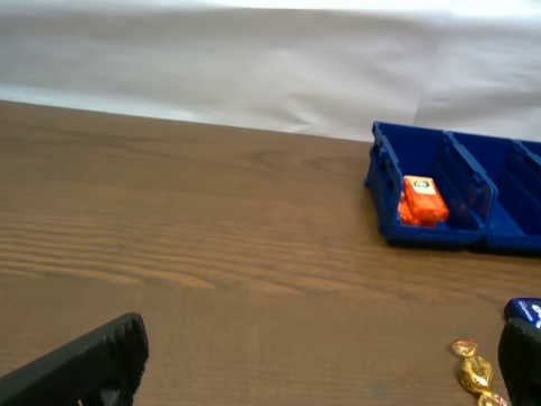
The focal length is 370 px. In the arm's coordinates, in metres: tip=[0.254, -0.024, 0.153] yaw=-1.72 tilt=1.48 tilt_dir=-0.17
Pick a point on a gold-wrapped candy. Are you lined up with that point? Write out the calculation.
Gold-wrapped candy: pixel (477, 370)
Where the gripper would land if lowered straight down: below the picture
Error right in the picture ≈ 0.147 m
Error up in the picture ≈ 0.110 m
Picture right, in the arm's axes = (cos(yaw), sin(yaw)) = (cos(-1.72), sin(-1.72)) = (-0.149, -0.989)
Picture up, in the arm's axes = (-sin(yaw), cos(yaw)) = (0.989, -0.149)
Move = error right * picture right + error up * picture up = 0.147 * (-0.149, -0.989) + 0.110 * (0.989, -0.149) = (0.087, -0.162) m
New position = tip + move = (0.254, -0.024) + (0.087, -0.162) = (0.341, -0.186) m
Distance to move = sqrt(0.087^2 + (-0.162)^2) = 0.184 m
Lined up (within 0.02 m)? 0.184 >= 0.02, so no
